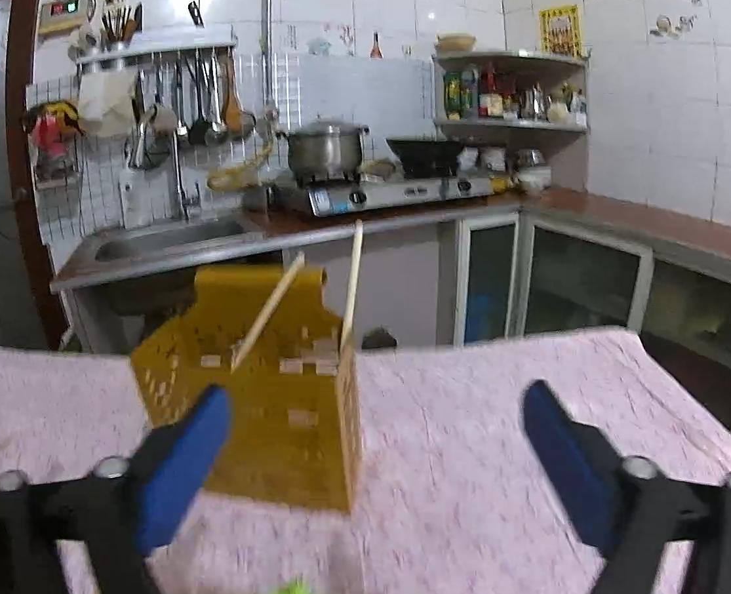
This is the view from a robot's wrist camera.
Give the depth of the pink-clothed counter at pixel (504, 465) relative to the camera. [metres]
About 0.303 metres

Give the depth of the surface at (522, 209) relative to the camera. [metres]
About 1.394 metres

Give the depth of the surface at (179, 169) relative to the camera. [metres]
About 1.196 metres

Give the depth of the surface at (230, 249) relative to the camera. [metres]
About 0.943 metres

Give the depth of the surface at (36, 280) relative to the camera. [metres]
About 1.164 metres

Give the depth of the surface at (589, 365) relative to the camera. [metres]
About 0.421 metres

Distance of the pink-clothed counter at pixel (504, 465) relative to the surface at (36, 280) in metres?
About 1.629 metres

Is the gap between the camera and the surface at (408, 523) smaller than 0.1 metres?
No

